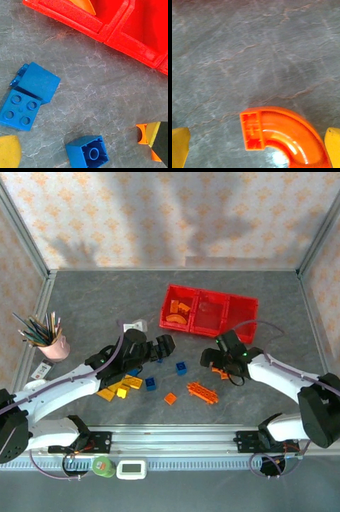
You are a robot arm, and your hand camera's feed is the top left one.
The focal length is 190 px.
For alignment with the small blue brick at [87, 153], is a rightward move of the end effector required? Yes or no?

no

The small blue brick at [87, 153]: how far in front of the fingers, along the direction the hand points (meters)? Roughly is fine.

0.08 m

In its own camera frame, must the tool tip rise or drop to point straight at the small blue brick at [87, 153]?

down

